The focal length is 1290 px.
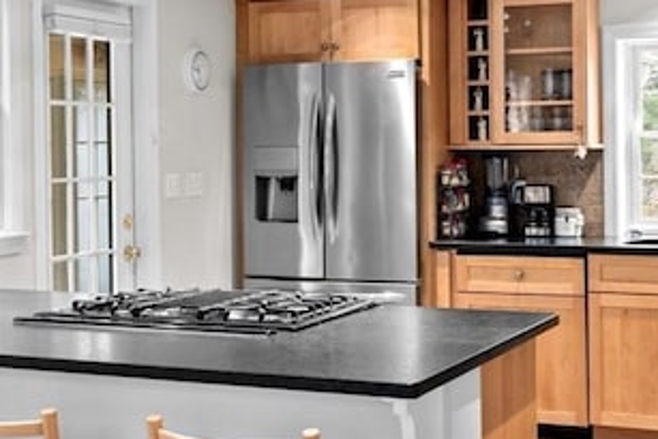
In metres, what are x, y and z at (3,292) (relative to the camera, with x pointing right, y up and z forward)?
(-1.09, -0.24, 4.30)

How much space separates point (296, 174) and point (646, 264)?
1.70 metres

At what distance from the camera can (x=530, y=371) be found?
3.55m

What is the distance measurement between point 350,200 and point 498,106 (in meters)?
0.89

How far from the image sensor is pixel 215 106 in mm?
6385

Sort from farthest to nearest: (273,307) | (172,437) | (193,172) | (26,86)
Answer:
(193,172) → (26,86) → (273,307) → (172,437)

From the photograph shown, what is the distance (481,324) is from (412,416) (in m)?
0.64

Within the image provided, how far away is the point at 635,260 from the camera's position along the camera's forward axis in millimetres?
5916

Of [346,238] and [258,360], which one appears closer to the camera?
[258,360]

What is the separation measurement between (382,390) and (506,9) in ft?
13.5

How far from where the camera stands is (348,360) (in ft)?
9.51

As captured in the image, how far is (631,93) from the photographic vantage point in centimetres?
659

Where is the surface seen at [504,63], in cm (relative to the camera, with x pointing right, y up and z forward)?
(87, 78, 645)

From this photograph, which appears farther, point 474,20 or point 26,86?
point 474,20

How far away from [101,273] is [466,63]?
2.13m

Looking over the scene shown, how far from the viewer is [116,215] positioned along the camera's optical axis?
579cm

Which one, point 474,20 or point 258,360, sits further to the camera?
point 474,20

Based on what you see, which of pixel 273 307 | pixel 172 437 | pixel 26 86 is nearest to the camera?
pixel 172 437

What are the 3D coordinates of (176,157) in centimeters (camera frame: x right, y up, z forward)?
(-71, 29, 604)

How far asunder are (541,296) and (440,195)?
2.35ft

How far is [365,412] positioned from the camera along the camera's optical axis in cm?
298

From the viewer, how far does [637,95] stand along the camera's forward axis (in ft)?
21.6

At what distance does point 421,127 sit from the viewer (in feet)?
20.6
